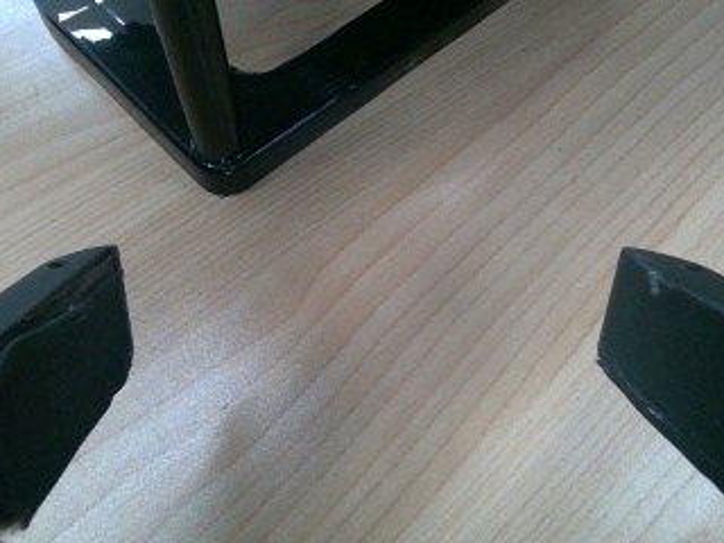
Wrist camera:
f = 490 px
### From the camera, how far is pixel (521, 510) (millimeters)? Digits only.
137

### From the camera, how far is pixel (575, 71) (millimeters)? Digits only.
213

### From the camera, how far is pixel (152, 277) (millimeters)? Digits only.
158

